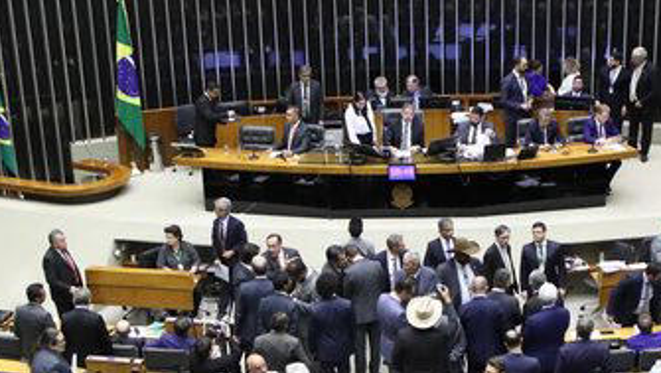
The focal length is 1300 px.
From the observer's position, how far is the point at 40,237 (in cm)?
1548

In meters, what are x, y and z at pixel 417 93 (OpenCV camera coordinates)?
(1.15, -1.22, 17.22)

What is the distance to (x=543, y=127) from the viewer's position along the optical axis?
15606 mm

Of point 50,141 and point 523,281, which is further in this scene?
point 50,141

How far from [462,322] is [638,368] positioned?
163 cm

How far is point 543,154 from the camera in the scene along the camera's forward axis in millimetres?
15120

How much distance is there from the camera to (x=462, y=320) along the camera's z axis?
36.5ft

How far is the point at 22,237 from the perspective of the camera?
1556 centimetres

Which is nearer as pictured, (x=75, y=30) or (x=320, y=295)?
(x=320, y=295)

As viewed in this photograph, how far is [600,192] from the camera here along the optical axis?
1548 centimetres

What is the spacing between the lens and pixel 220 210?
13.3 meters

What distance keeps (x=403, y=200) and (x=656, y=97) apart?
12.7 ft

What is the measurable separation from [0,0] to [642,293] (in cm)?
980

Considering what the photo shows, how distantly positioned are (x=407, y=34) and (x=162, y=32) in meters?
3.58

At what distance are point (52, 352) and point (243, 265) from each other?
2.67 metres

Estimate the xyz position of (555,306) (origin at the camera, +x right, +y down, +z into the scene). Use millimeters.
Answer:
(1845, 986, 10544)

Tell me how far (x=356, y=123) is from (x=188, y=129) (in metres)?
3.66

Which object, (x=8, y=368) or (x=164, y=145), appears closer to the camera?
(x=8, y=368)

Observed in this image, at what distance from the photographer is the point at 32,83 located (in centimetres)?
1829

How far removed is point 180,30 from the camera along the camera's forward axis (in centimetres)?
1904

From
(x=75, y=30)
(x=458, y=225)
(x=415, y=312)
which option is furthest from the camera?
(x=75, y=30)

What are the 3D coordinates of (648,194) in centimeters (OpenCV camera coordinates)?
(387, 9, 1568)

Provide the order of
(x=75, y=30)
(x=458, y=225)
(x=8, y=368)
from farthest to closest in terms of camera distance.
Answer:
(x=75, y=30)
(x=458, y=225)
(x=8, y=368)
